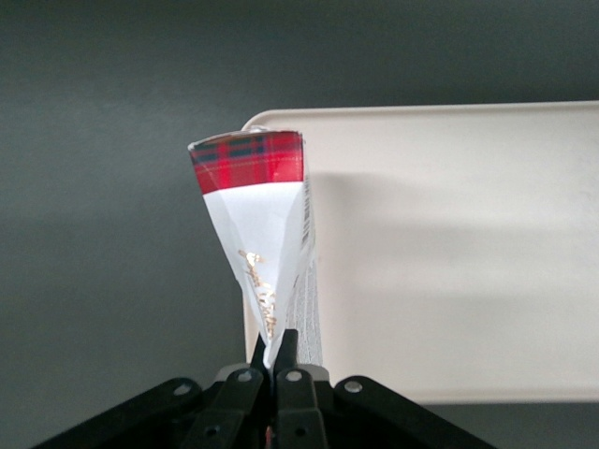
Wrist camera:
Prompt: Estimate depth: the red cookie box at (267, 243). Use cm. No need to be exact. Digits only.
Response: 14

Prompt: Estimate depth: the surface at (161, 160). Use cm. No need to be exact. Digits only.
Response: 32

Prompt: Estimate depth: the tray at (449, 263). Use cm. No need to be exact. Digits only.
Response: 33

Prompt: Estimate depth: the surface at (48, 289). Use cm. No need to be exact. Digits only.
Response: 34

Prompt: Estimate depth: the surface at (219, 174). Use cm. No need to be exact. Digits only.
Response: 14

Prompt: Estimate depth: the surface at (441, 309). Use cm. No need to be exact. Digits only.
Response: 33

